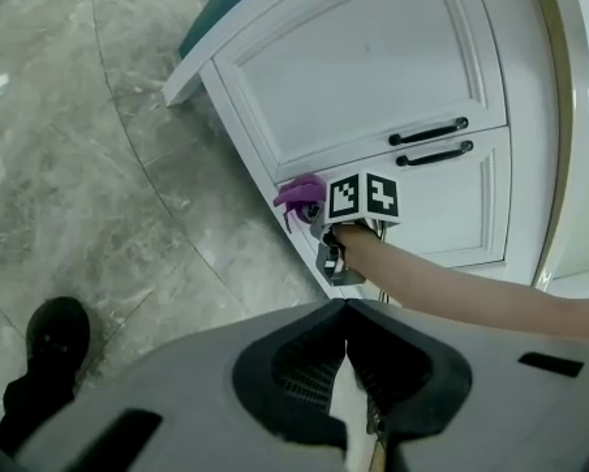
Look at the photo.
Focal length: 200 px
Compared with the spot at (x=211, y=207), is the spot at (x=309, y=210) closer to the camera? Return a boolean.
True

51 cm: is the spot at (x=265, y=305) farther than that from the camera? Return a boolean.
True

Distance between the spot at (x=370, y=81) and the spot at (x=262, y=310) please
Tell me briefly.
Just about 64.7 cm.

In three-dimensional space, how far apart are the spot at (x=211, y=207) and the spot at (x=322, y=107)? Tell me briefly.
Looks like 38.9 cm.

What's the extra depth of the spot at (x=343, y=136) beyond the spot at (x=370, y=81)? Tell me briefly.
7.7 cm behind.

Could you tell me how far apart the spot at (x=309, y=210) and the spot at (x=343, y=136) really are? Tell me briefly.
I get 14.9 cm.

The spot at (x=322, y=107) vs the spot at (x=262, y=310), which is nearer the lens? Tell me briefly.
Pretty sure it's the spot at (x=322, y=107).

